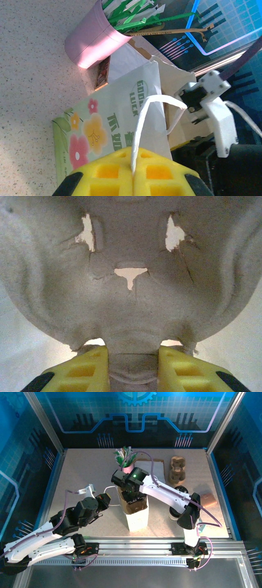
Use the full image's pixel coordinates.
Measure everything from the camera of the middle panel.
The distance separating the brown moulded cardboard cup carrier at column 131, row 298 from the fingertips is 3 cm.
